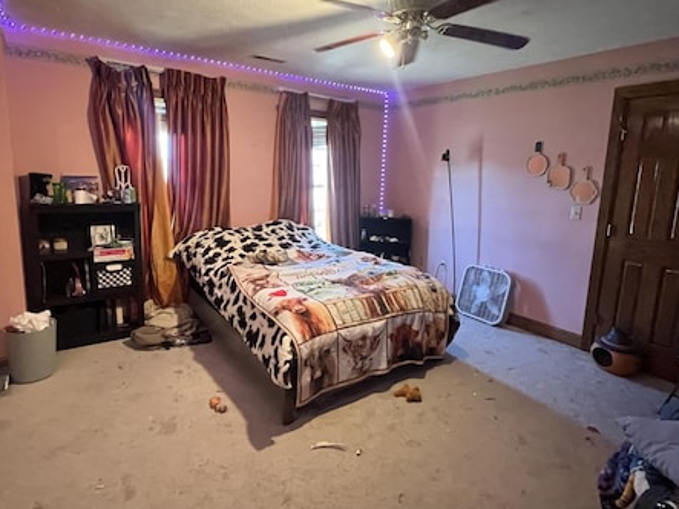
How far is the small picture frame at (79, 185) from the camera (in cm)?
329.2
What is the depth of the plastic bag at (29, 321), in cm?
271.7
